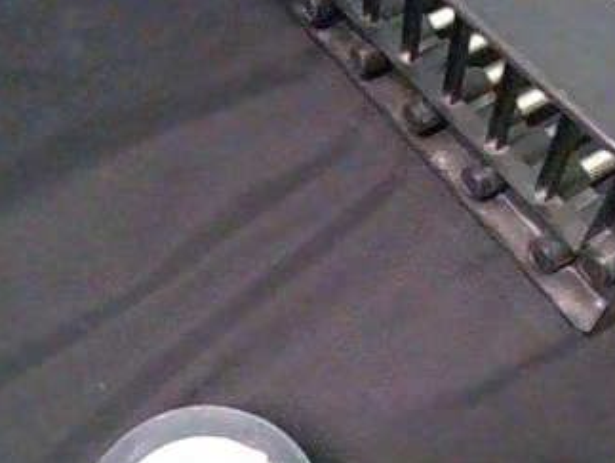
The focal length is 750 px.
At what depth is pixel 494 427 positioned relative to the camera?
200 millimetres

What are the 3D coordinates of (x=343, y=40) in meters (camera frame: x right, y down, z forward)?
(0.014, -0.070, 0.281)

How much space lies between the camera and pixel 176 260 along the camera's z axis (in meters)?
0.237

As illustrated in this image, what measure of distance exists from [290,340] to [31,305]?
8.1 cm

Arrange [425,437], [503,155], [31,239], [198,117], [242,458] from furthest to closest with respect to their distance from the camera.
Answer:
[198,117], [31,239], [503,155], [425,437], [242,458]

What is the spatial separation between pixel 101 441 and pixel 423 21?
174 millimetres

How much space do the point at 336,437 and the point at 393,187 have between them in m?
0.087

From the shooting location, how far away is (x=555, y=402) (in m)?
0.202

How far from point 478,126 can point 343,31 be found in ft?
0.253

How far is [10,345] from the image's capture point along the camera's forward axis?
224mm

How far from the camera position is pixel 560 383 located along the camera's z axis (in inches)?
8.08

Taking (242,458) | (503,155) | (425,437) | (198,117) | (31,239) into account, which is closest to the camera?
(242,458)

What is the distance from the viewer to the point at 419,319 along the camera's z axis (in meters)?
0.220

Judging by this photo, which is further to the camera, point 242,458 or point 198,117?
point 198,117

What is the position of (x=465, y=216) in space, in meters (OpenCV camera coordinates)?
(0.051, -0.005, 0.240)

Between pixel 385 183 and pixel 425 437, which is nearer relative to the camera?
pixel 425 437

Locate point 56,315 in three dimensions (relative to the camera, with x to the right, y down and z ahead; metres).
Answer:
(-0.076, 0.026, 0.229)

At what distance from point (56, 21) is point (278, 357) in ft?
0.570

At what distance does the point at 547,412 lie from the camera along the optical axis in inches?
7.90

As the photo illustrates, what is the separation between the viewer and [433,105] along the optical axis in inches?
9.60

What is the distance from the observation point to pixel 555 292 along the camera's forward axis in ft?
0.714

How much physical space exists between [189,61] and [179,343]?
0.118 meters

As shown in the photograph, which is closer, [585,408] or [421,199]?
[585,408]
